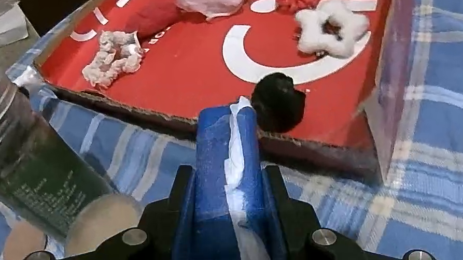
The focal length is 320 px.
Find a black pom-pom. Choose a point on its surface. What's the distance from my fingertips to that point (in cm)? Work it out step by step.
Where the fingertips would meet: at (228, 182), depth ~ 12.9 cm
Black pom-pom: at (278, 103), depth ~ 19.1 cm
Forward = object depth - fingertip depth = 19.1 - 12.9 = 6.2 cm
Right of the fingertips ~ 3.1 cm
Down from the fingertips ~ -3.1 cm
Straight-line distance = sqrt(forward**2 + right**2 + down**2) = sqrt(6.2**2 + 3.1**2 + (-3.1)**2) = 7.6 cm
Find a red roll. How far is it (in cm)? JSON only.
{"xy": [156, 18], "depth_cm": 36.5}
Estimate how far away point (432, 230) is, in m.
0.123
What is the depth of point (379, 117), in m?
0.122
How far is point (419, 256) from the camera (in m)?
0.062
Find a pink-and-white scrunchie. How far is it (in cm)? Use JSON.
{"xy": [115, 59], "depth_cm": 33.6}
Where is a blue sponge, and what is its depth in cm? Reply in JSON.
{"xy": [213, 173], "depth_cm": 11.2}
